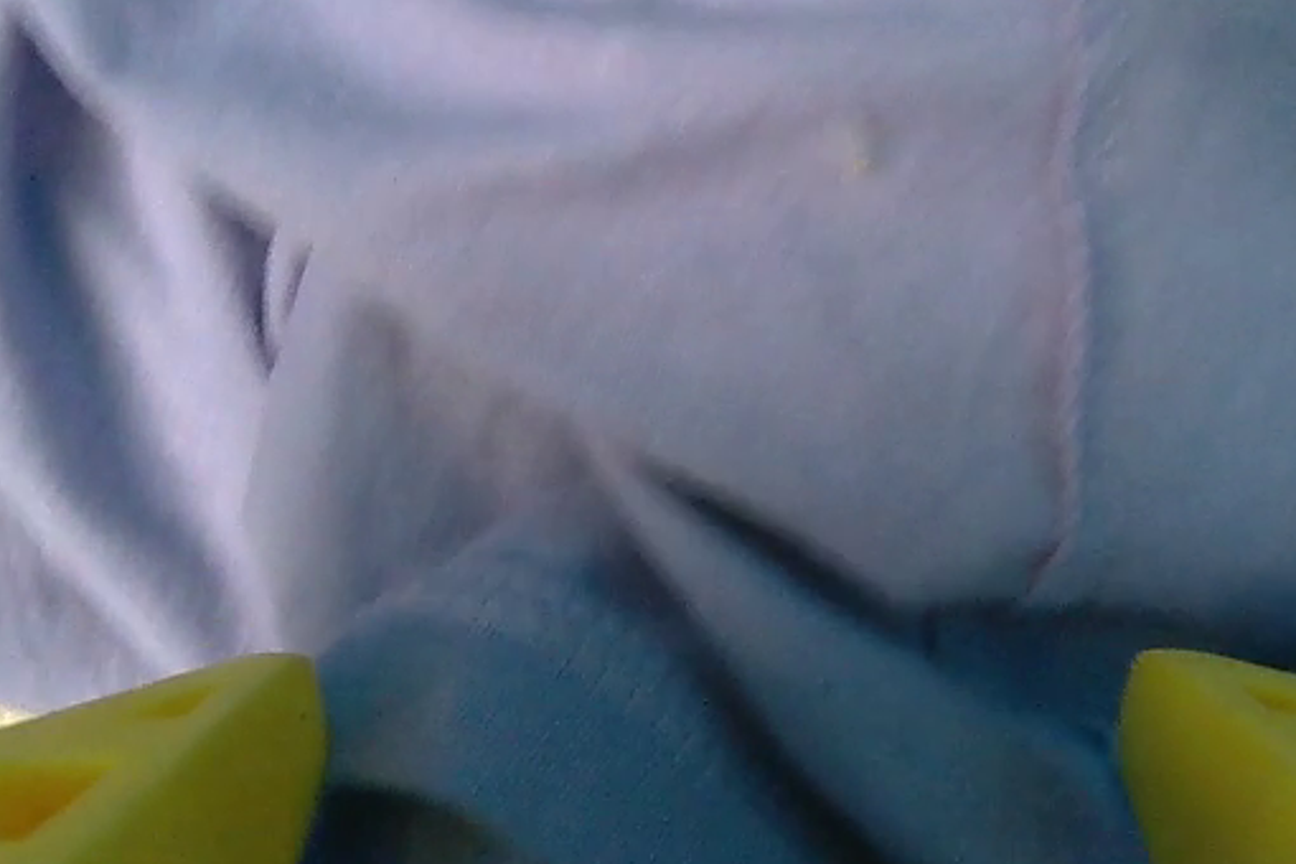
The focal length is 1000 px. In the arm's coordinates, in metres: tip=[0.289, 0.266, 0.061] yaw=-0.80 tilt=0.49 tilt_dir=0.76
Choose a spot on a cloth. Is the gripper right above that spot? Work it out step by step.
Cloth: pixel (710, 448)
Going straight down, the gripper lands at: (719, 684)
Gap right in the picture ≈ 0.000 m
Gap up in the picture ≈ 0.023 m
Picture right, in the arm's axes = (cos(yaw), sin(yaw)) = (cos(-0.80), sin(-0.80)) = (0.697, -0.717)
Picture up, in the arm's axes = (-sin(yaw), cos(yaw)) = (0.717, 0.697)
Move = gap right * picture right + gap up * picture up = 0.000 * (0.697, -0.717) + 0.023 * (0.717, 0.697) = (0.016, 0.016) m
Target = tip + move = (0.289, 0.266) + (0.016, 0.016) = (0.305, 0.282) m
Distance to move = sqrt(0.016^2 + 0.016^2) = 0.023 m
Lined up (within 0.02 m)? 0.023 >= 0.02, so no
